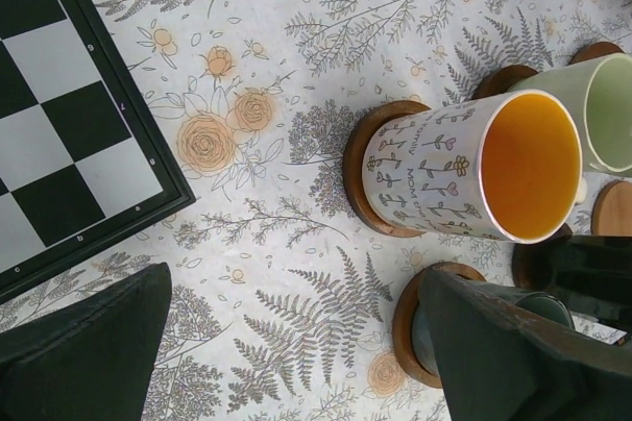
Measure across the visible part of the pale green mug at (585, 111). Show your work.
Physical size ≈ 8.4 cm
Opposite edges: (574, 63), (601, 172)
Apparent size = √((601 - 574)² + (172 - 63)²) = 112 px
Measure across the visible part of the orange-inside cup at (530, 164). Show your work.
Physical size ≈ 8.5 cm
Opposite edges: (530, 92), (530, 242)
Apparent size = 242 - 92 = 150 px
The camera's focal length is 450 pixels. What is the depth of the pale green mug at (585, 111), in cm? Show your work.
Distance = focal length × physical size / apparent size = 450 × 8.4 / 112 = 33.8 cm
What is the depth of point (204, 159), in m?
0.30
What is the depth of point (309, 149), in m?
0.33
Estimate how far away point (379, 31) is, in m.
0.35
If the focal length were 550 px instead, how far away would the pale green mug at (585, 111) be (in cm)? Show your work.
Distance = focal length × physical size / apparent size = 550 × 8.4 / 112 = 41.2 cm
